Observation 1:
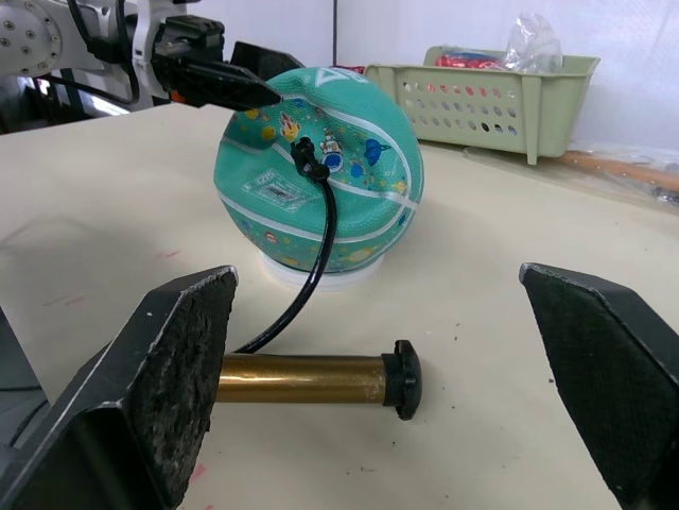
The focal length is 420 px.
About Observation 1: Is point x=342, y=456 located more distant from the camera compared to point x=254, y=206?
No.
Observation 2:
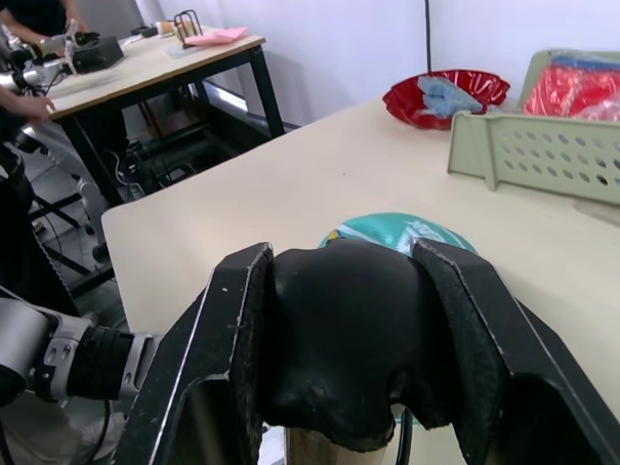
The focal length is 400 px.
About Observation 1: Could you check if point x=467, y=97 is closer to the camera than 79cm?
Yes.
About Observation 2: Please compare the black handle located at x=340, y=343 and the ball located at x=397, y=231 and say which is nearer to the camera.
The black handle.
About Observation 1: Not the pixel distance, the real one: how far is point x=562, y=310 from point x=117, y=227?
44.1cm.
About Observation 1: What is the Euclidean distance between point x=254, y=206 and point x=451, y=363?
18.0cm.
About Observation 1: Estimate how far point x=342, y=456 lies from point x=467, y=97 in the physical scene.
49.1cm.
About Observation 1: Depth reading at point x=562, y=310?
8.5cm.
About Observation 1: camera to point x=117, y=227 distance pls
42.7cm.
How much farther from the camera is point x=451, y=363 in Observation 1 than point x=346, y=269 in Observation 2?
20.4cm.
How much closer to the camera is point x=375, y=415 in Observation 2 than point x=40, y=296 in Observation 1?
27.4cm.
